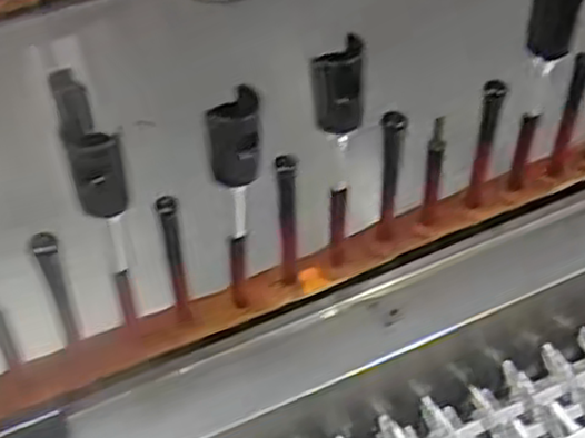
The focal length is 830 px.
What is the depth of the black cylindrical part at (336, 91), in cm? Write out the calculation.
Edges: (348, 33), (348, 134)
Actual span ≈ 7.9 cm
Apparent span = 134 - 33 = 101 px
Distance = focal length * actual span / apparent span = 830 * 7.9 / 101 = 64.9 cm
